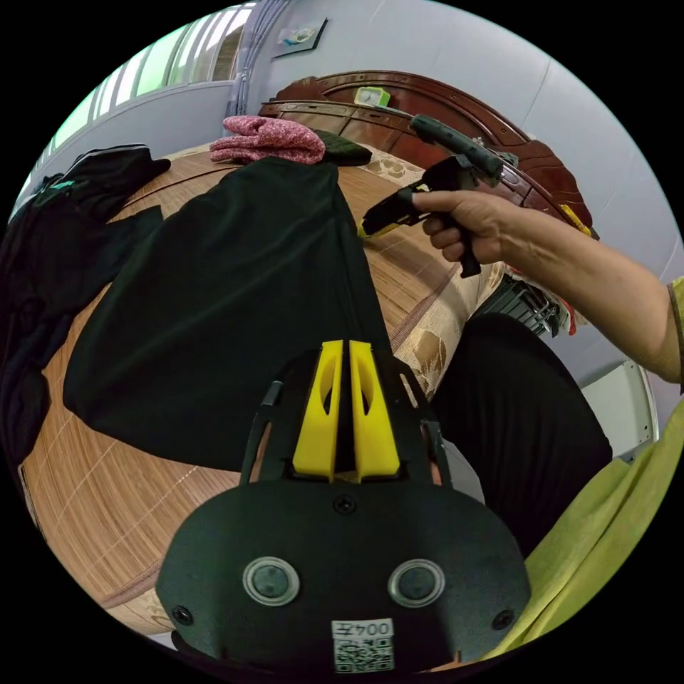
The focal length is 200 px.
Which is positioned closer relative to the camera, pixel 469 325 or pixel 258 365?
pixel 258 365

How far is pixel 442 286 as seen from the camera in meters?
0.353

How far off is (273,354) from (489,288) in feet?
2.610

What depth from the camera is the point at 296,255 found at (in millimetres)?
268

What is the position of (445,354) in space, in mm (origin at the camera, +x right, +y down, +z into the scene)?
(163, 10, 301)

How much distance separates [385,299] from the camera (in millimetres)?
294

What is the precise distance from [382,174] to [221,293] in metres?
1.095

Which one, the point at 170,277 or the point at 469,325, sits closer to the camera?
the point at 170,277

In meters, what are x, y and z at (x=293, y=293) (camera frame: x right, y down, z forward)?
(-0.063, -0.066, 0.234)

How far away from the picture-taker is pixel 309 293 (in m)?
0.238

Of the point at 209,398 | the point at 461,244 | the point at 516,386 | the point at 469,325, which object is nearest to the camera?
the point at 209,398

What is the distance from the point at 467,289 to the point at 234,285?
0.452 meters

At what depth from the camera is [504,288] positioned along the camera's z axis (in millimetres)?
740

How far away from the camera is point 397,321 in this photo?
27.6 cm

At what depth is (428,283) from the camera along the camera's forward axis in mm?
346

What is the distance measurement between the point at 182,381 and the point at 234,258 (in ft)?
0.611

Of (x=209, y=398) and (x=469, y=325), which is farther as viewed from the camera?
(x=469, y=325)

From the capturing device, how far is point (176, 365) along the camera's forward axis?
0.531ft

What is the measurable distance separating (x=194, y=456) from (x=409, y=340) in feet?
0.917

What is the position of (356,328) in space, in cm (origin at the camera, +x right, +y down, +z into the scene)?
(1.3, -2.2, 22.5)

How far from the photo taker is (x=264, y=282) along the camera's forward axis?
235 mm

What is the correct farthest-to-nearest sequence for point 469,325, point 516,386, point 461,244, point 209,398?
point 469,325, point 516,386, point 461,244, point 209,398

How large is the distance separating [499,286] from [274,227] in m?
0.959
